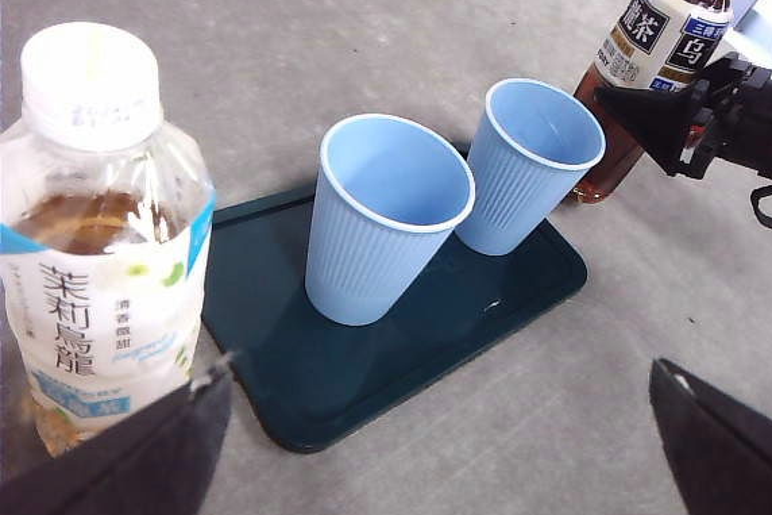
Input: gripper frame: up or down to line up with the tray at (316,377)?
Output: down
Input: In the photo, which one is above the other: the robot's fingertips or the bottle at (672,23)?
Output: the bottle at (672,23)
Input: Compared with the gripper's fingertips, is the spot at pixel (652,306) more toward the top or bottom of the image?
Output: top
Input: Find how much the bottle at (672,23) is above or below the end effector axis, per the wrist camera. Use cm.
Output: up 5.9 centimeters
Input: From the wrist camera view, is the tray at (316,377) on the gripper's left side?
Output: yes
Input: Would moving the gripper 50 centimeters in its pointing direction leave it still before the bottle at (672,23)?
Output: no
